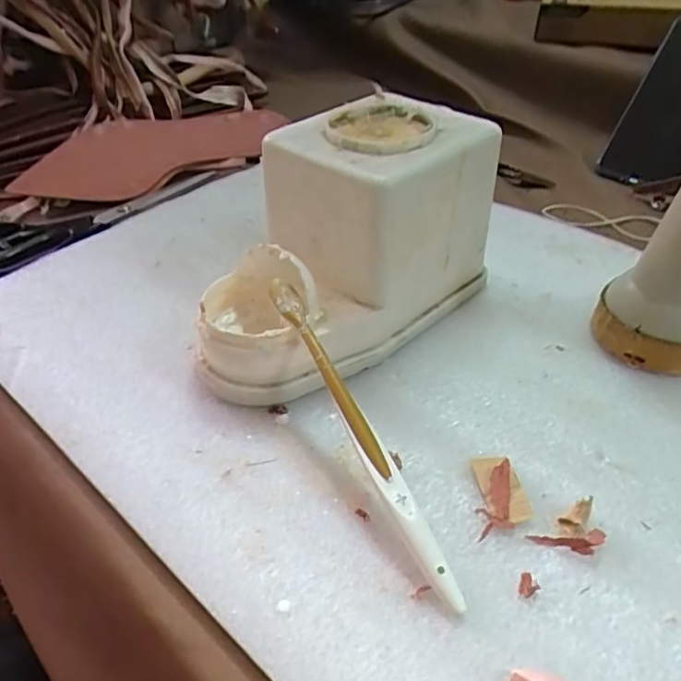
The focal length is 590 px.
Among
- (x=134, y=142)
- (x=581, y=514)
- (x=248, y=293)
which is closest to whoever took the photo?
(x=581, y=514)

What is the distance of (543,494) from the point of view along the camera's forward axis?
28.8 centimetres

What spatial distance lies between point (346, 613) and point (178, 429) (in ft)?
0.447

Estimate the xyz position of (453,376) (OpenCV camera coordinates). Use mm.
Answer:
(67, 21, 350)

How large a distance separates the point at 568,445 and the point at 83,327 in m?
0.307

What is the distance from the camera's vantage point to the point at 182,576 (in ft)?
0.865

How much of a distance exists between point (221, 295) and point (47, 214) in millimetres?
256

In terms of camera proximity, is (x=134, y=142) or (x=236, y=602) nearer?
(x=236, y=602)

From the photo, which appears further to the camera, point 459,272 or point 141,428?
point 459,272

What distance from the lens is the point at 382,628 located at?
24.6 centimetres

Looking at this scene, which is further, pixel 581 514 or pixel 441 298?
pixel 441 298

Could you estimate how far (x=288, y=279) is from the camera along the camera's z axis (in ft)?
1.087

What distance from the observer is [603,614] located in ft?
0.805

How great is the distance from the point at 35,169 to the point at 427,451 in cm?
43.0

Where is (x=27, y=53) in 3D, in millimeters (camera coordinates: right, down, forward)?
(-296, -271, 560)

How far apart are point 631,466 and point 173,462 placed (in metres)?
0.233

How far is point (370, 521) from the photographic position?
28.0 cm

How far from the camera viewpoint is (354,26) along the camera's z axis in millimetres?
702

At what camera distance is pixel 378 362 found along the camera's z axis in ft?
1.173

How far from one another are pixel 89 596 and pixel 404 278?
0.238m

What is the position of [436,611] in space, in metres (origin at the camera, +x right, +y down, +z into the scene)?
(0.041, 0.114, 0.250)

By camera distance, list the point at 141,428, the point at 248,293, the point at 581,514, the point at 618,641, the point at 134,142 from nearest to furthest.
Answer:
the point at 618,641 < the point at 581,514 < the point at 141,428 < the point at 248,293 < the point at 134,142

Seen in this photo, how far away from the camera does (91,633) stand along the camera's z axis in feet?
0.983
